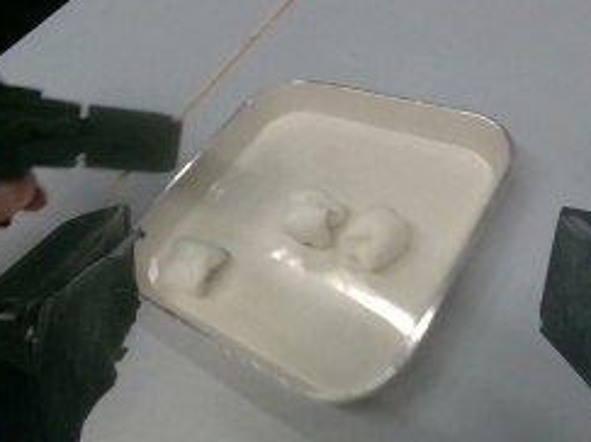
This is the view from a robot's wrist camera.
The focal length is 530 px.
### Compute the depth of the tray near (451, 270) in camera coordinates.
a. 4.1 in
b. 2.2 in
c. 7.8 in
c

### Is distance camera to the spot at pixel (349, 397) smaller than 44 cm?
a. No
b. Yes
b

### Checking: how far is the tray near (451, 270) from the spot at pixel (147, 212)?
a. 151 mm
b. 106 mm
a

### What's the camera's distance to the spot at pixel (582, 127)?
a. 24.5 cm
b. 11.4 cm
a

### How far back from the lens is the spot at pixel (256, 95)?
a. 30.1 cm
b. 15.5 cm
a

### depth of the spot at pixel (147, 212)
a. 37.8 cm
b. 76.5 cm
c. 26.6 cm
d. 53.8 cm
c

